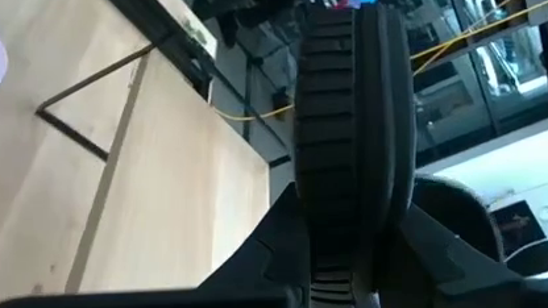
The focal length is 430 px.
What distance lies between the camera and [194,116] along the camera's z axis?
1.351ft

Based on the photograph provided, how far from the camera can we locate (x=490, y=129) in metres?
5.57

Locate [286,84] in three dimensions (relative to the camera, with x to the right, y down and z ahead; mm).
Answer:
(117, -608, 3732)

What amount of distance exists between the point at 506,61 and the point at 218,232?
534.6 cm

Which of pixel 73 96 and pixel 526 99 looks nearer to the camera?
pixel 73 96

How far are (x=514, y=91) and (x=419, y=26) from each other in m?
1.89

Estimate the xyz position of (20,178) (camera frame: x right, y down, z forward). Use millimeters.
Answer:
(-228, 21, 402)

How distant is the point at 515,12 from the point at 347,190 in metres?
4.81

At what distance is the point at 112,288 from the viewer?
10.28 inches

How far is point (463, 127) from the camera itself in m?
5.62

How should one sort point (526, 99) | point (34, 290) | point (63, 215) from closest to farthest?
point (34, 290) < point (63, 215) < point (526, 99)

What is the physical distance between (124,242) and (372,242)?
22.9cm

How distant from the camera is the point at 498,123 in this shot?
5497 millimetres

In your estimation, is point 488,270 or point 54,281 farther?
point 54,281

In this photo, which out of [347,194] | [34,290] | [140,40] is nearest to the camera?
[347,194]

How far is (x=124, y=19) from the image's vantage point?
2.081 ft

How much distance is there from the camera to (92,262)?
256 mm

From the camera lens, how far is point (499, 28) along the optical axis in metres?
4.20

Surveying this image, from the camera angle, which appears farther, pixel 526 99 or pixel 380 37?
pixel 526 99

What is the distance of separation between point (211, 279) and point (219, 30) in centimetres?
325.0

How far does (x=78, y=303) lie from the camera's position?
0.04m

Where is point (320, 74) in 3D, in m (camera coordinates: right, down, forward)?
(0.010, -0.017, 0.088)
